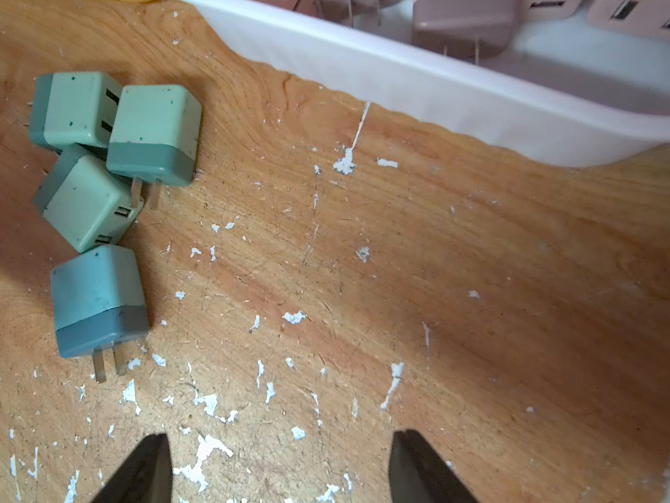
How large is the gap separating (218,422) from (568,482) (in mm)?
150

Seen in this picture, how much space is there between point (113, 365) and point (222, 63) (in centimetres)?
17.2

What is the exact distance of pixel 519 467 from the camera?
6.76 inches

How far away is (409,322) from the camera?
183 mm

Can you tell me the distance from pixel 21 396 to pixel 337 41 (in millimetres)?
250

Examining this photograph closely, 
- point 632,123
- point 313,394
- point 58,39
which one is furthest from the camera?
point 58,39

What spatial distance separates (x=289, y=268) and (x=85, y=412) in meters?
0.139

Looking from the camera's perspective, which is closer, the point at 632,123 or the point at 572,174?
the point at 632,123

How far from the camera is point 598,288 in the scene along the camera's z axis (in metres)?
0.176

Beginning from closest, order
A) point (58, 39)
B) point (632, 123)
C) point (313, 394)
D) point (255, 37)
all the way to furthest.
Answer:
point (632, 123) < point (255, 37) < point (313, 394) < point (58, 39)

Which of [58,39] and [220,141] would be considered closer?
[220,141]

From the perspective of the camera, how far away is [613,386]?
17.1 centimetres

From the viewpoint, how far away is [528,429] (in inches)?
6.80

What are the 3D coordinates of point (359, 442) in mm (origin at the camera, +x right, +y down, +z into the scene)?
(9, 80, 180)

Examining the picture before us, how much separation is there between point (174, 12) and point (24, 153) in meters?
0.132

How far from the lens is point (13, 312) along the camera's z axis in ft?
0.701

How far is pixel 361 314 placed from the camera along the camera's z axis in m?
0.186

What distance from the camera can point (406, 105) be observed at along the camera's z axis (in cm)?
17.2

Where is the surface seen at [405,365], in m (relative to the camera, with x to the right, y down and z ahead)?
(0.030, 0.047, 0.181)

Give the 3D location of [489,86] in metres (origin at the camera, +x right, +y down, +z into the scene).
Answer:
(0.046, -0.047, 0.124)

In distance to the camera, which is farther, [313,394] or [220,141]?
[220,141]

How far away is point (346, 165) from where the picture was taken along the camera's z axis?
0.641 feet

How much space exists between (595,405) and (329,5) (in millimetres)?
200
